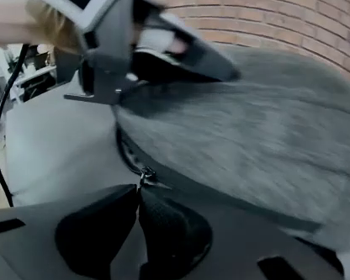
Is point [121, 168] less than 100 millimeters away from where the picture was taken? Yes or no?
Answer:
No
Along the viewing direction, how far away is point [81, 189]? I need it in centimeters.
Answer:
13.0 centimeters
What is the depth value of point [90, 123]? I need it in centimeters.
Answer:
21.1 centimeters
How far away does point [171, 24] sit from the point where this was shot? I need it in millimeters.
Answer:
79 millimeters
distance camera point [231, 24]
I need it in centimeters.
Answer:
44.0 centimeters
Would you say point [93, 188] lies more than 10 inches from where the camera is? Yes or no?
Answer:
No
